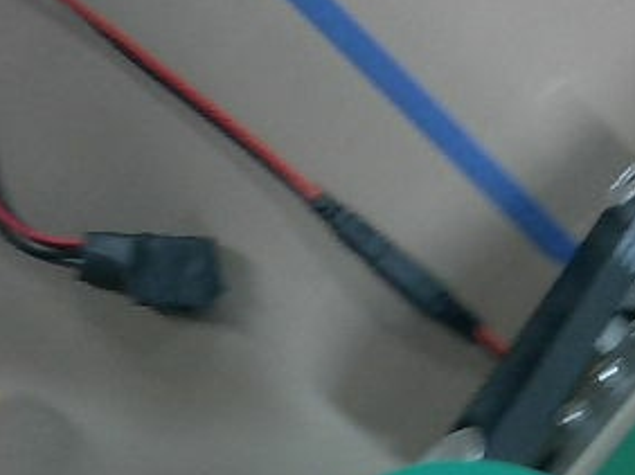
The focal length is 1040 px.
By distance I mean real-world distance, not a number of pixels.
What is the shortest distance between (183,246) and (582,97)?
13.4 cm

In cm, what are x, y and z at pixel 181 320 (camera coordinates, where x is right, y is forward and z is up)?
(-3.9, 29.8, -2.4)

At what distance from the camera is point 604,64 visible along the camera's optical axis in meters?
0.330

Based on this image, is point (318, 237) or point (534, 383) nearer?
point (534, 383)

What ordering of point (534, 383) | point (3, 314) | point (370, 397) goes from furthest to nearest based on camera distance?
point (370, 397)
point (3, 314)
point (534, 383)

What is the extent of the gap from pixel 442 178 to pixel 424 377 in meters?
0.060

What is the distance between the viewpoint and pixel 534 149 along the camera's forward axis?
324mm

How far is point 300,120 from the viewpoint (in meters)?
0.308

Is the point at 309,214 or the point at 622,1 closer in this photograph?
the point at 309,214

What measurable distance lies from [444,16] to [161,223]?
10.5cm

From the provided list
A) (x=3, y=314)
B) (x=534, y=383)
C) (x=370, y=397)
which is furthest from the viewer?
(x=370, y=397)

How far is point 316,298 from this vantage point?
30.7 centimetres

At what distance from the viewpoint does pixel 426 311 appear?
0.310 meters

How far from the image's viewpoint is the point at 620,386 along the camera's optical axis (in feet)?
0.828

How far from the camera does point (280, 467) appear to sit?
11.93 inches

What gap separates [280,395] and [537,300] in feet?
0.281

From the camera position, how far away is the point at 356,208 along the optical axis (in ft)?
1.019

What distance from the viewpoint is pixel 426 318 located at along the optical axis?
31.4 cm

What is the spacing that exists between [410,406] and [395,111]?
0.290ft

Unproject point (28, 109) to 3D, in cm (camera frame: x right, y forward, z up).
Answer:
(-7.8, 29.2, 3.4)

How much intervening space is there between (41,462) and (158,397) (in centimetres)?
3.7

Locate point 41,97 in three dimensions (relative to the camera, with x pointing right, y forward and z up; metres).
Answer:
(-0.075, 0.292, 0.037)
